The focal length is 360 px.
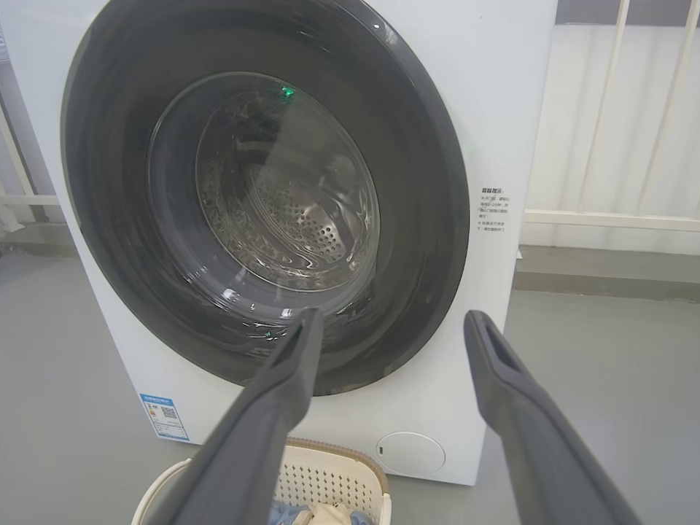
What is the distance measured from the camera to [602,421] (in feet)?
2.158

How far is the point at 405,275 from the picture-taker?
0.388m

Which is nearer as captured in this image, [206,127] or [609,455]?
[206,127]

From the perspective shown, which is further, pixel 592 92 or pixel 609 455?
pixel 592 92

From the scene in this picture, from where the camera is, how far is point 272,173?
0.461 meters

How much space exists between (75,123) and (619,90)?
138.1cm

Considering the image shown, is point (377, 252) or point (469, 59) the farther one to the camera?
point (377, 252)

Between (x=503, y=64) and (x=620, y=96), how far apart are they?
43.52 inches

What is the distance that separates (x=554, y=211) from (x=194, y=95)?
1198mm

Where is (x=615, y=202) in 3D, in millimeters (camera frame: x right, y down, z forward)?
(931, -215, 1187)

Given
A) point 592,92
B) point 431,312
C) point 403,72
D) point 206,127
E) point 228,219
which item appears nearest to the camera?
point 403,72

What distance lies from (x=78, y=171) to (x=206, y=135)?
153 mm

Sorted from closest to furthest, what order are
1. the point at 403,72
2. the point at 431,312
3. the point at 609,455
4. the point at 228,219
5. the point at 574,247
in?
the point at 403,72 < the point at 431,312 < the point at 228,219 < the point at 609,455 < the point at 574,247

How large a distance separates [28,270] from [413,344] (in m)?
1.849

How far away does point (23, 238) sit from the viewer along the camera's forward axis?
173.2 centimetres

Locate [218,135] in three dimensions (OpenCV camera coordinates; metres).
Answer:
(-0.155, -0.150, 0.450)

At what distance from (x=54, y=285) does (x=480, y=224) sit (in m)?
1.643

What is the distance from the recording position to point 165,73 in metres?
0.390

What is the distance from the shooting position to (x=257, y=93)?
0.392 metres

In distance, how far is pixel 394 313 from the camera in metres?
0.406

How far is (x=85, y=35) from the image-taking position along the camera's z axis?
0.378 metres

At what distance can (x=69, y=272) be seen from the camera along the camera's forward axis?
1.542m

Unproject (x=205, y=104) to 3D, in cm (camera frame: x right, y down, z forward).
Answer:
(-15.7, -17.2, 41.8)
